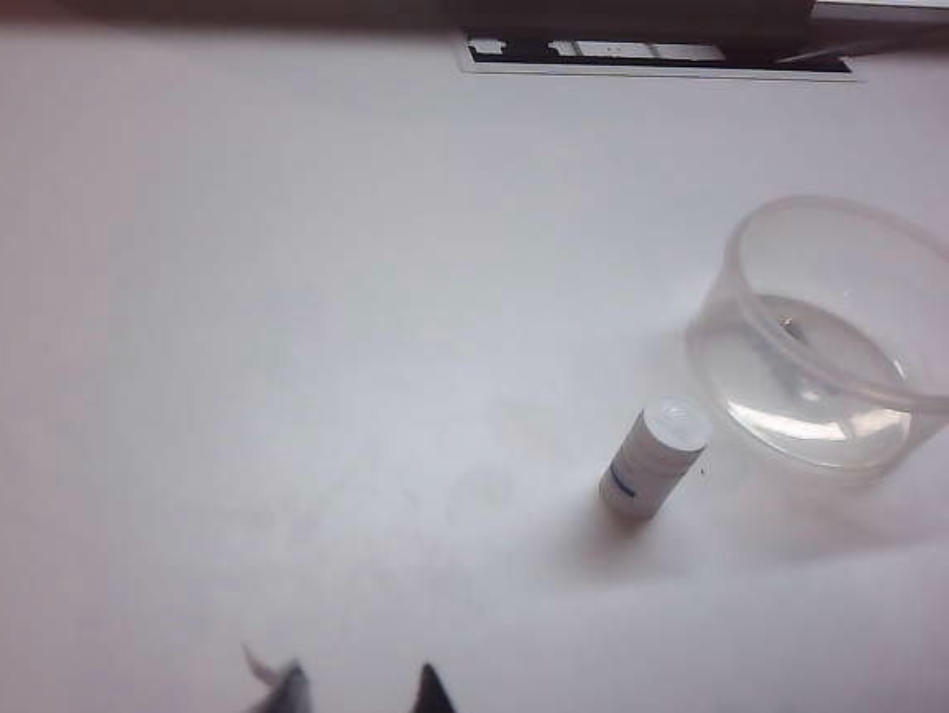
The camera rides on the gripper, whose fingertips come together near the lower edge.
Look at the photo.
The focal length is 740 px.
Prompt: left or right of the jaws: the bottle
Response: right

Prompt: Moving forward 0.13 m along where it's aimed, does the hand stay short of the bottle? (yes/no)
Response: yes

